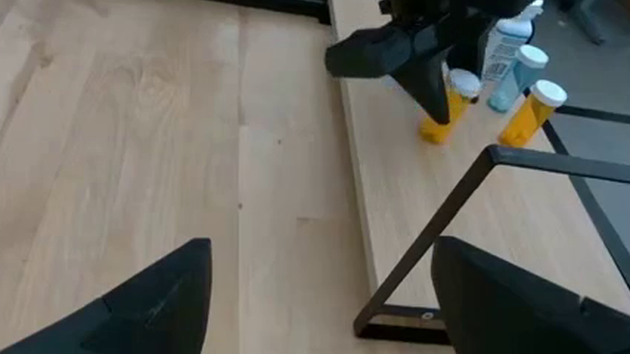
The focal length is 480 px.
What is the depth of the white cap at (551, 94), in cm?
36.0
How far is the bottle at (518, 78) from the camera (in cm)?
41.5
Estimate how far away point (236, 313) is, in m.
0.318
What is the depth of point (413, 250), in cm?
25.5
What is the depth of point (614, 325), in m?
0.064
